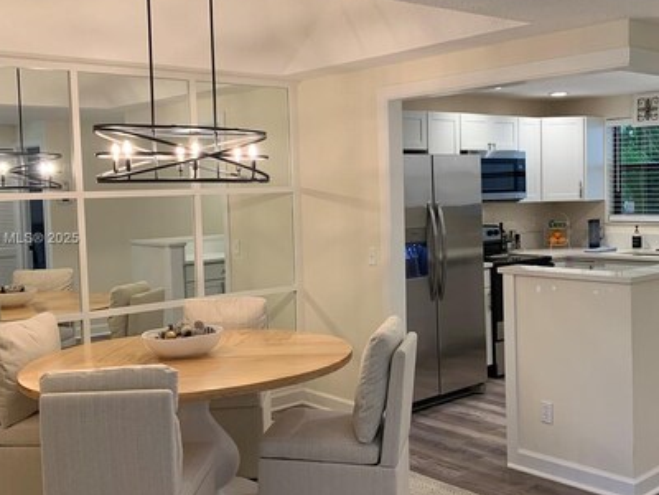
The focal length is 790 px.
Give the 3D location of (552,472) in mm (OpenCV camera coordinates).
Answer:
(1195, 1203, 4150)

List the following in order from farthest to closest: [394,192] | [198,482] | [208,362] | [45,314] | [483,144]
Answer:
[483,144]
[394,192]
[45,314]
[208,362]
[198,482]

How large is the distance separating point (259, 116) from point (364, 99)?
86 cm

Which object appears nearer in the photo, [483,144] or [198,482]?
[198,482]

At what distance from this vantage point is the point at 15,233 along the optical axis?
456cm

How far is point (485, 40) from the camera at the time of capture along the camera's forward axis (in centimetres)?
416

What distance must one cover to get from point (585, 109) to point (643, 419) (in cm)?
409

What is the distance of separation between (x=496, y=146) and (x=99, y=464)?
4635 mm

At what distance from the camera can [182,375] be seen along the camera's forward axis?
3.42 meters

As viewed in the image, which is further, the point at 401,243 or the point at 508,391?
the point at 401,243

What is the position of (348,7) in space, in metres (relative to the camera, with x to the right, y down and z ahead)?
(0.12, -1.46, 4.79)

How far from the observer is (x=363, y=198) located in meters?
5.30

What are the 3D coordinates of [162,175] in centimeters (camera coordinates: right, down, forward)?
(-111, -48, 539)

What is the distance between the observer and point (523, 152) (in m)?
6.81

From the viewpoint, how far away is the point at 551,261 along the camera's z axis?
6482 mm

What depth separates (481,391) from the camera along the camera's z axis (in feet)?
19.6

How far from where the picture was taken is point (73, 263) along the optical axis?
15.7 ft

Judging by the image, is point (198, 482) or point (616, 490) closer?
point (198, 482)

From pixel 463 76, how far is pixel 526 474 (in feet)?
7.39

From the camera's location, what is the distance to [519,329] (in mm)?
4310

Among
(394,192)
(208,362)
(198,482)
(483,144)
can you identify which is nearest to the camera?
(198,482)

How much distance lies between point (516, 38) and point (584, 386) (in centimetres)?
187

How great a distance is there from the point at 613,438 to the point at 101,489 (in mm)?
2438
